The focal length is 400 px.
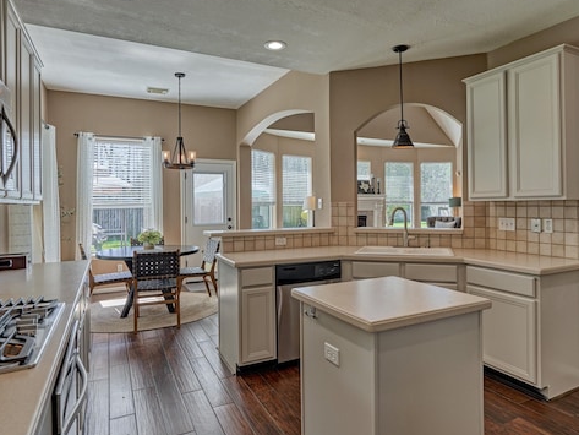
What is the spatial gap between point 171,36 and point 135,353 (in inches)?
108

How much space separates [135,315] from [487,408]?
11.0 ft

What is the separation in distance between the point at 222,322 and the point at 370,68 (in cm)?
287

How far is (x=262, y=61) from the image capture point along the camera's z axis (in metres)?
3.92

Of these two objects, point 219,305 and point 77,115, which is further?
point 77,115

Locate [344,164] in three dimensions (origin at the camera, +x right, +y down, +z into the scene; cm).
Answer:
(58, -55, 418)

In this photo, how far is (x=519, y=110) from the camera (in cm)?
295

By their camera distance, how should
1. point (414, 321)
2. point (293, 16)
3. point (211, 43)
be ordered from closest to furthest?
point (414, 321), point (293, 16), point (211, 43)

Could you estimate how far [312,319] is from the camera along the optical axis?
199 cm

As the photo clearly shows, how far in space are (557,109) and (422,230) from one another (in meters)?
1.54

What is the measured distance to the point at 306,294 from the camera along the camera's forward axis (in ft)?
6.67

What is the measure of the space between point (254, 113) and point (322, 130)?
2193mm

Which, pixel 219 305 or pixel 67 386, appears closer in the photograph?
pixel 67 386

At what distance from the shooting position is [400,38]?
3.29m

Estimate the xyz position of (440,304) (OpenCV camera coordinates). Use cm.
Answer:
(67, 38, 175)

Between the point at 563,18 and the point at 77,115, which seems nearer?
the point at 563,18

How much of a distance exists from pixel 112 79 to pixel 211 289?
10.6ft

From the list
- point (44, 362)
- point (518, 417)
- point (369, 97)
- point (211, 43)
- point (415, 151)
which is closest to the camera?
point (44, 362)

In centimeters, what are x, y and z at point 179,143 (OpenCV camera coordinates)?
(-148, -100, 555)

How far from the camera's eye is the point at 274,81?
5426mm

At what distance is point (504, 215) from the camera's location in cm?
344

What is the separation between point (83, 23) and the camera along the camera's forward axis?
3.09 meters

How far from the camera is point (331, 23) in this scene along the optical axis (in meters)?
3.03
